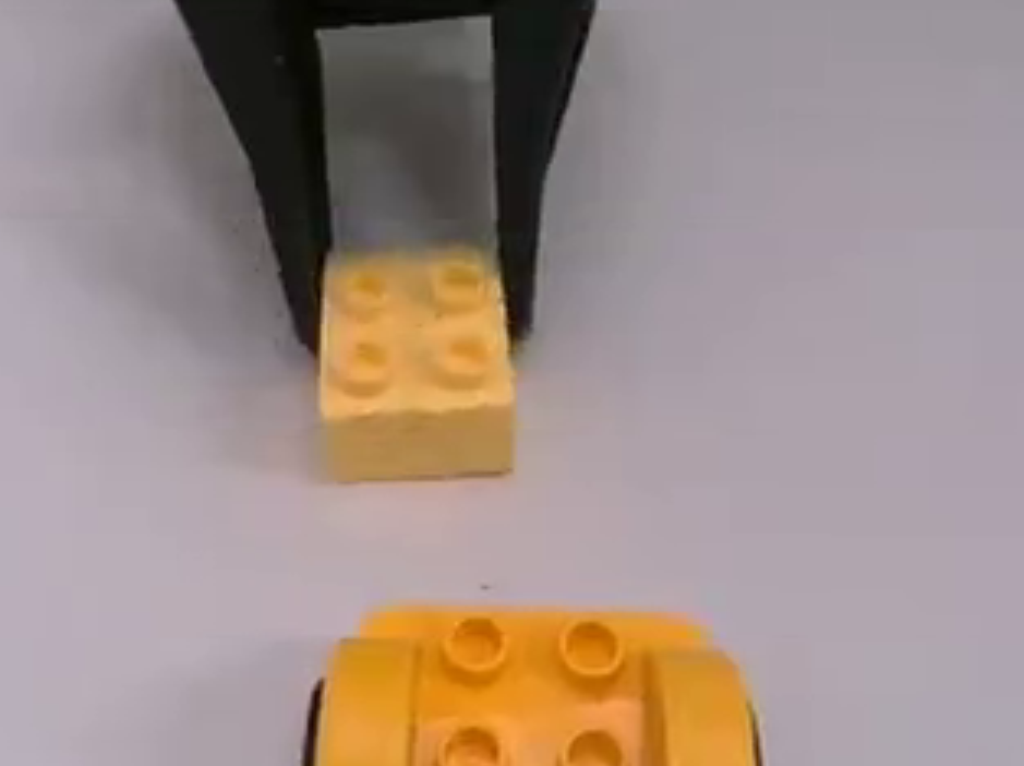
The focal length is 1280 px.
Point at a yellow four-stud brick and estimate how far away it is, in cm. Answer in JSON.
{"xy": [420, 417], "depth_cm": 21.2}
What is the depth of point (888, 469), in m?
0.230
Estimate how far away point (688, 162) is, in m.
0.282
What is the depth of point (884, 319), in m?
0.254
